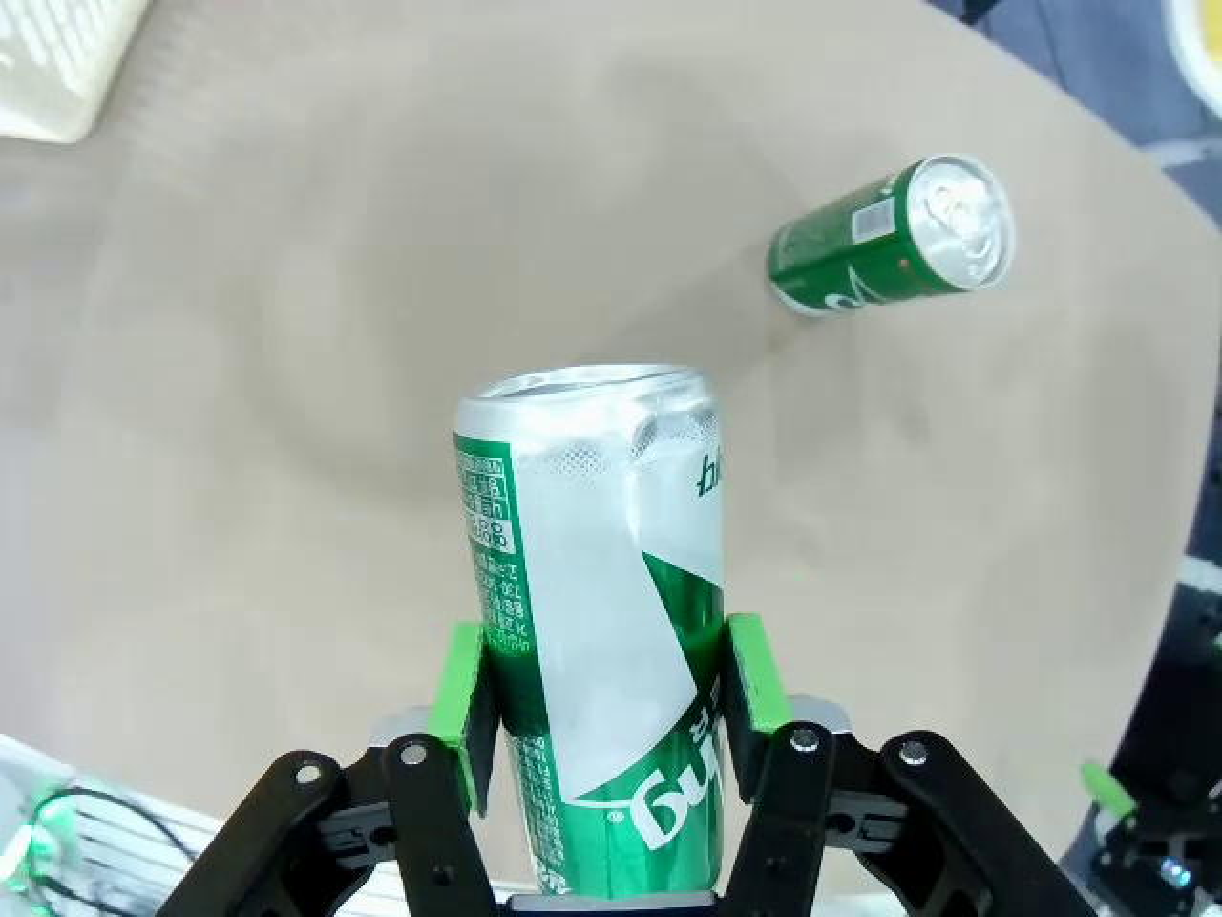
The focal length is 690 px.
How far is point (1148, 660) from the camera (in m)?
0.433
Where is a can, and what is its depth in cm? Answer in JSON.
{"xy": [587, 463], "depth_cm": 11.3}
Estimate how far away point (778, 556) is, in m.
0.360
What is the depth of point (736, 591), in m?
0.358
